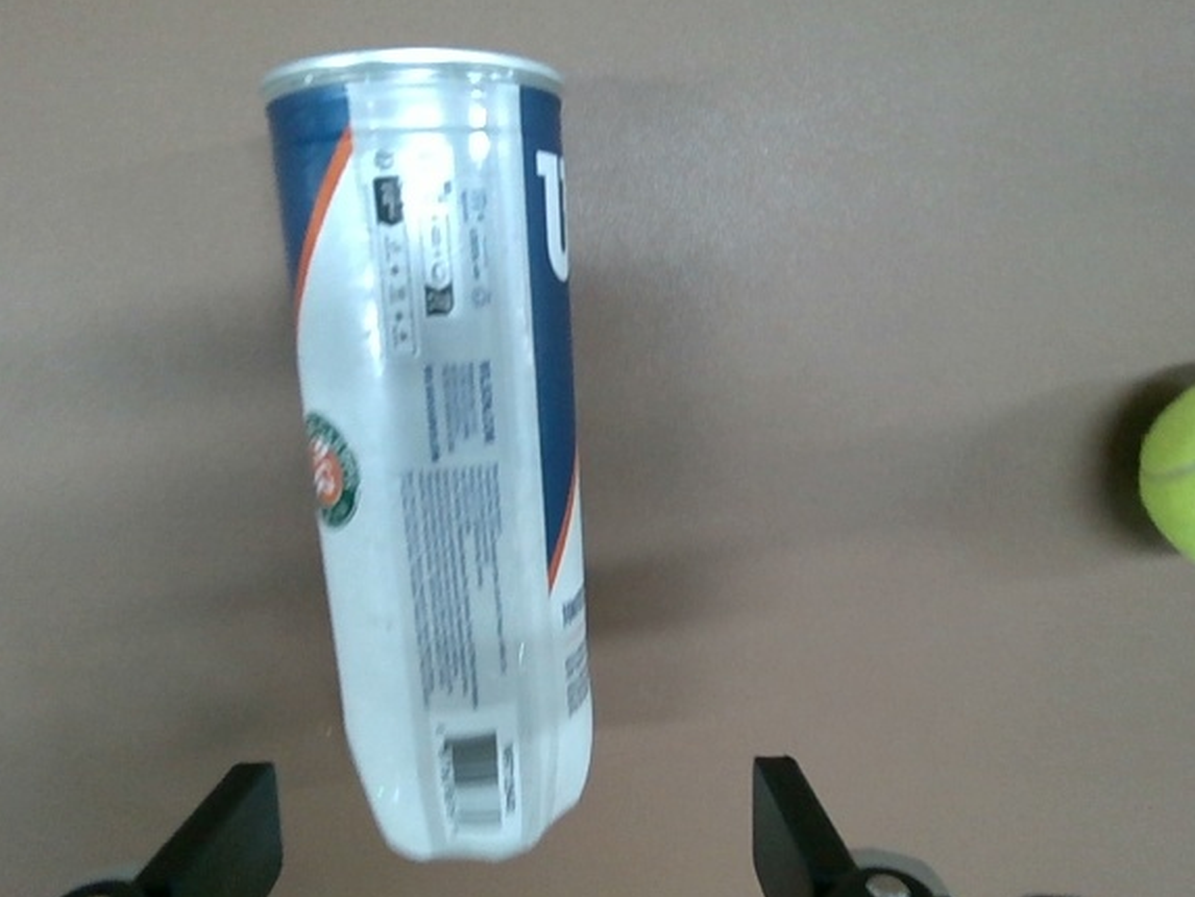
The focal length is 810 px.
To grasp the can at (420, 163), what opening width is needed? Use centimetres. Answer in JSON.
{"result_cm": 7}
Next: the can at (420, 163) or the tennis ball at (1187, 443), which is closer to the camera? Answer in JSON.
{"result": "can"}
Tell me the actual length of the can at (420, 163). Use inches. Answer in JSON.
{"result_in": 8}
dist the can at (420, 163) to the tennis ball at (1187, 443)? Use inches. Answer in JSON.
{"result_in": 9}
